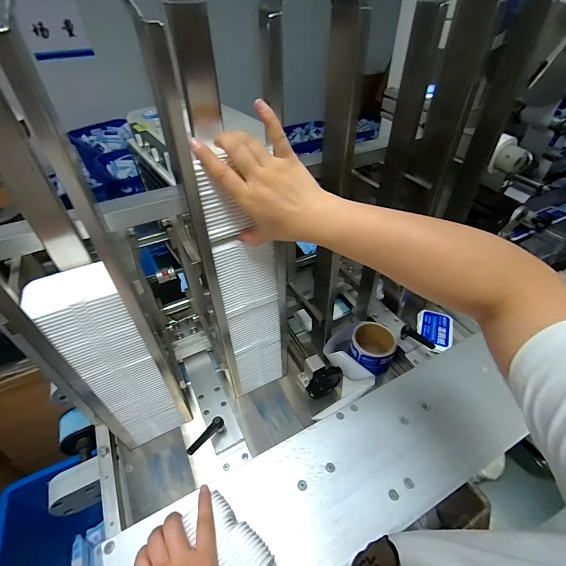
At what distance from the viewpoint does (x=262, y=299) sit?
19.48 inches

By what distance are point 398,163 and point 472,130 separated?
8.48 inches

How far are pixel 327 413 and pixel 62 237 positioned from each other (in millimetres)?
488

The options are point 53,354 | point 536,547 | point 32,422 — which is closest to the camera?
point 536,547

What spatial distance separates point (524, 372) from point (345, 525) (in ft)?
1.106

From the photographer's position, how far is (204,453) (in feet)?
1.637

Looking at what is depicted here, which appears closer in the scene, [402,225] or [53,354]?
[402,225]

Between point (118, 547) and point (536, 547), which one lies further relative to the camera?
point (118, 547)

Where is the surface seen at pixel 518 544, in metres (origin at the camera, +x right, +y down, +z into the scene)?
(0.154, 0.171, 0.209)

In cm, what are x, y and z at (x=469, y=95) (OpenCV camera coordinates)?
(25.6, -25.8, 44.0)

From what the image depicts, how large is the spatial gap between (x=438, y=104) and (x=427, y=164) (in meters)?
0.090

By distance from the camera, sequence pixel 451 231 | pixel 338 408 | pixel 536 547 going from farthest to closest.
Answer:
pixel 338 408, pixel 451 231, pixel 536 547

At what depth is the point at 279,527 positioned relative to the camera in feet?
1.451

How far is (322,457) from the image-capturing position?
0.502 metres

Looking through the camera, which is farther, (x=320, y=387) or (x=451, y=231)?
(x=320, y=387)

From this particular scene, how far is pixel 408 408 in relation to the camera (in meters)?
0.554

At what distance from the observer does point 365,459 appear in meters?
0.504

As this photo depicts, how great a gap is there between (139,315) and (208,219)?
0.490 ft

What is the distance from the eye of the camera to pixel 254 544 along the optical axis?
379mm

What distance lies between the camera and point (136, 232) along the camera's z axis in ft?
1.568

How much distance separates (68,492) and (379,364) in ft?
1.893

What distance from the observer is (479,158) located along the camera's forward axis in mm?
568

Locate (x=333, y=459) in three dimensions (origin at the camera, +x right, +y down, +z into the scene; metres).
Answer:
(0.079, 0.276, 0.501)
